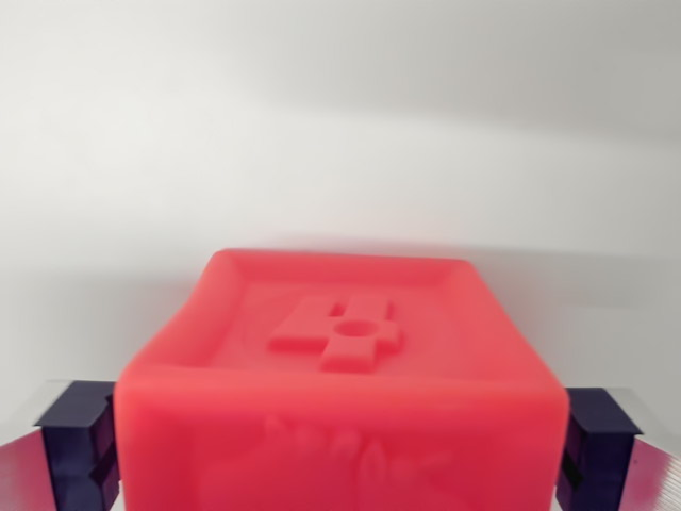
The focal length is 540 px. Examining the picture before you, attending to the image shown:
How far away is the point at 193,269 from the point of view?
0.112 metres

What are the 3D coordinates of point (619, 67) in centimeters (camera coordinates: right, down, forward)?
(5.0, -3.5, 10.0)

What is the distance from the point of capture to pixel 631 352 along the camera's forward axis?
0.117 metres

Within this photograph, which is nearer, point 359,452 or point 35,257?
point 359,452

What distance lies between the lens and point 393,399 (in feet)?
0.222

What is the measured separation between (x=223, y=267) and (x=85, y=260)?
0.032 meters

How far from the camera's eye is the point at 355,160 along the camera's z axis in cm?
10.5

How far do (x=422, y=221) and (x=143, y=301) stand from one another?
0.061 metres

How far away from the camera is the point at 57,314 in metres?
0.115

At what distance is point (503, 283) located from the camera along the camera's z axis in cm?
11.2

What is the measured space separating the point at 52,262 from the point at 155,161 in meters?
0.031

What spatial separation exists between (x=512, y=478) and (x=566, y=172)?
0.061 m

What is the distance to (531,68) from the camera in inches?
3.95

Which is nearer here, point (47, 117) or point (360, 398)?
point (360, 398)

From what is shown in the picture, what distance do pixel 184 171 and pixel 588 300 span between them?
0.284 ft

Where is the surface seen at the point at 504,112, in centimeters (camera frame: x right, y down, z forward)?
(2.9, -2.7, 10.3)

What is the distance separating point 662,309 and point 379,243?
6.1cm

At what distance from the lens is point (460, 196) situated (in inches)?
4.22

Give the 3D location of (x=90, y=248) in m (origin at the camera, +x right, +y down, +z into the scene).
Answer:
(-0.053, -0.002, 0.110)

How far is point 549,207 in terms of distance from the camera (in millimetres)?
108

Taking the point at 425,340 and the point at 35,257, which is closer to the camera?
the point at 425,340
